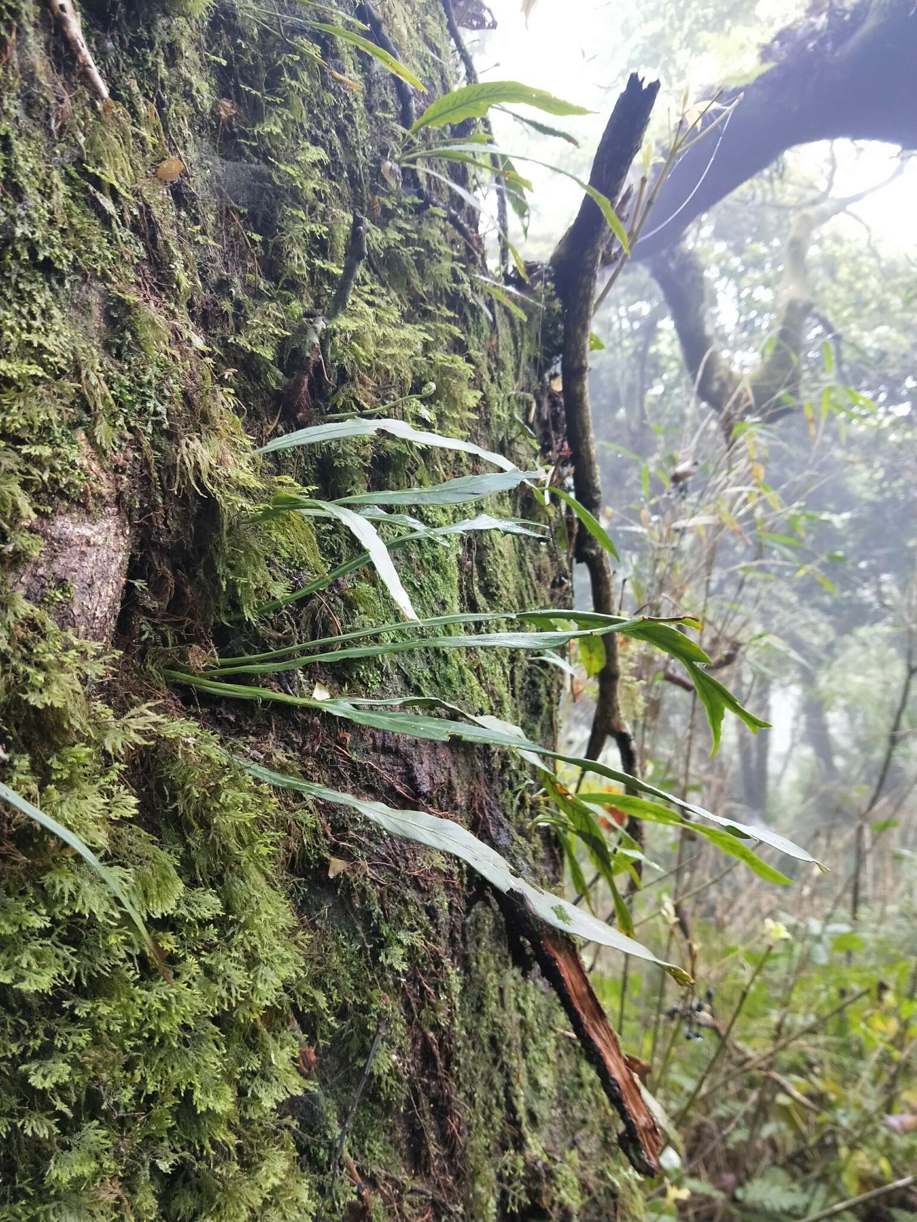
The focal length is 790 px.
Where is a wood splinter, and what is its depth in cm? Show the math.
Position in the image: (592, 1034)
Edges: (511, 892), (658, 1173)
Span in the image = √((658 - 511)² + (1173 - 892)²) = 317 px
Physical span ≈ 17.0 cm
Distance from the camera = focal length · physical span / span in the image = 790 · 17.0 / 317 = 42.4 cm
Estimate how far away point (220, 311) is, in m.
0.393
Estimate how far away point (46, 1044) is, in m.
0.256
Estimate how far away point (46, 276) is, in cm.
31.1
